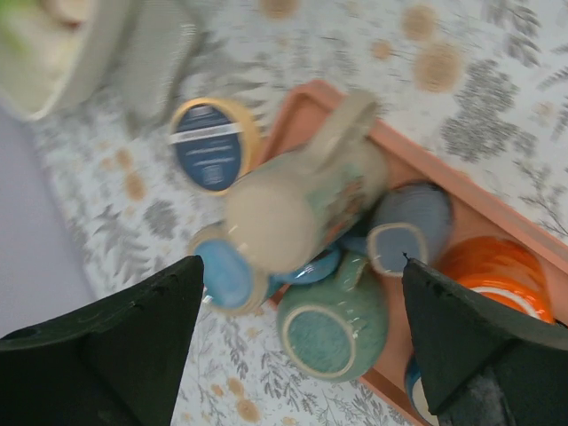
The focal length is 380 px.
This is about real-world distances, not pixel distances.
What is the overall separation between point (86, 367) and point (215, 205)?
1.362 feet

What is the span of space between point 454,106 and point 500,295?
0.170m

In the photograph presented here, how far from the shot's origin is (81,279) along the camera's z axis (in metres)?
0.647

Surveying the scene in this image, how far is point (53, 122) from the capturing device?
588 mm

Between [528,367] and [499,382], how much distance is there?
0.012 meters

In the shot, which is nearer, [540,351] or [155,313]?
[540,351]

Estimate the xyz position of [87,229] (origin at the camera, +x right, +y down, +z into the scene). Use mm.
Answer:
(-308, 26, 616)

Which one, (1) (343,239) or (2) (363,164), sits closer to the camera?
(2) (363,164)

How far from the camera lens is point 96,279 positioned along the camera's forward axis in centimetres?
63.9

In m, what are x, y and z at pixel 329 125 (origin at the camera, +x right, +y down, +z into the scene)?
(0.034, -0.064, 0.279)

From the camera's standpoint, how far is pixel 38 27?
1.459 ft

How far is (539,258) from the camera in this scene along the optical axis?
312mm

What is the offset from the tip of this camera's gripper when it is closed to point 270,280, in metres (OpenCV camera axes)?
(-0.018, 0.036, 0.171)

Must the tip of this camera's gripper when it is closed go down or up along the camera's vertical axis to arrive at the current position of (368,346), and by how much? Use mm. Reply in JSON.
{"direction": "down", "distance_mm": 94}

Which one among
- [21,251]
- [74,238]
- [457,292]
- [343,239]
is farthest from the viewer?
[74,238]

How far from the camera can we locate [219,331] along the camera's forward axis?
1.764 feet

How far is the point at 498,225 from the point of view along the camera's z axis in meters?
0.321

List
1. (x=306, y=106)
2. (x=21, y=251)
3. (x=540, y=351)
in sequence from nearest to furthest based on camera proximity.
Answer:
(x=540, y=351) → (x=306, y=106) → (x=21, y=251)

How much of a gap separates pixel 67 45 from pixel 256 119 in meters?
0.224

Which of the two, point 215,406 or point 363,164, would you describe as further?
point 215,406

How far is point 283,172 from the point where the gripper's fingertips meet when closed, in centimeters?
12.0

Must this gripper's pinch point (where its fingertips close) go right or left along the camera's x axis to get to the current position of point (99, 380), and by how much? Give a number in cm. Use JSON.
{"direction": "left", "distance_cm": 4.3}

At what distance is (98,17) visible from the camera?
0.399 metres

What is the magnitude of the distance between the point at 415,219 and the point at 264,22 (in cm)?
26.0

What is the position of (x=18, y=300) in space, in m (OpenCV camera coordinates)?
(-0.379, 0.125, 0.562)

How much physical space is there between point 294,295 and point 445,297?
0.256m

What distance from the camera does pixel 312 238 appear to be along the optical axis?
25.7cm
